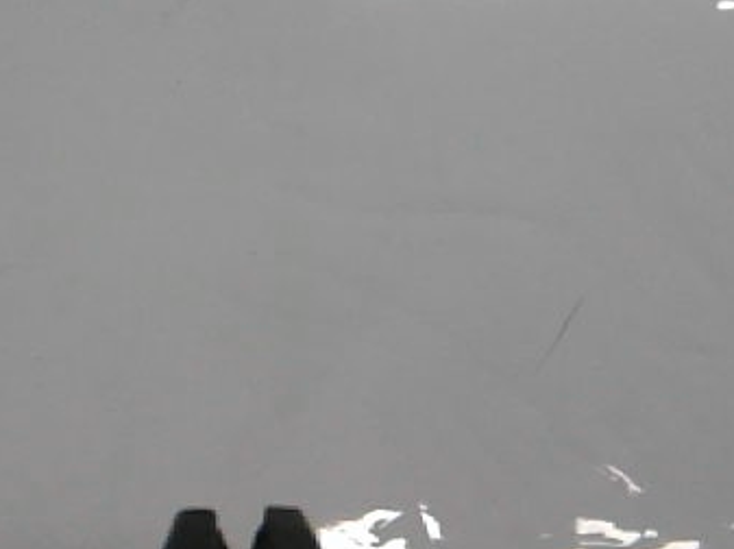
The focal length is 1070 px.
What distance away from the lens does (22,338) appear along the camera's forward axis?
19.6 centimetres

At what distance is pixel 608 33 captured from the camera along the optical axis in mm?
225

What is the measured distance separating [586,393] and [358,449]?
0.043 metres

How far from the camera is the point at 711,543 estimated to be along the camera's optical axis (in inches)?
7.84

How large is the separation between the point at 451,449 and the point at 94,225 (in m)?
0.080

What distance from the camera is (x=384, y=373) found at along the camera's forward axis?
0.202 meters

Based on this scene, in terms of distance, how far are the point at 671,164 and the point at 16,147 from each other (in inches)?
5.05

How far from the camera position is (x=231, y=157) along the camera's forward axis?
8.26 inches

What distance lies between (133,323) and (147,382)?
1.2 centimetres

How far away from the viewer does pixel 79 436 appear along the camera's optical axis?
19.3 cm

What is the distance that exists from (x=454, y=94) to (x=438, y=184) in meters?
0.019

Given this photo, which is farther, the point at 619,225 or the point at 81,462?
the point at 619,225

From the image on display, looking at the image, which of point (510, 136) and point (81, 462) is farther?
point (510, 136)

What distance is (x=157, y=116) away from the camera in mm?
210

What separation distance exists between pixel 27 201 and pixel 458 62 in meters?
0.090

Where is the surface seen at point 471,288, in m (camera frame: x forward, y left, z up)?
(0.207, -0.020, -0.003)

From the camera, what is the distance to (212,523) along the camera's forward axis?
0.107 m

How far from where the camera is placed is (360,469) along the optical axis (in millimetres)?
196

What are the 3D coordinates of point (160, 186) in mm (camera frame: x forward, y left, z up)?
(207, 40, 17)

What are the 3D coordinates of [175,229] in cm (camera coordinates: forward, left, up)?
(20.5, 3.7, 0.9)
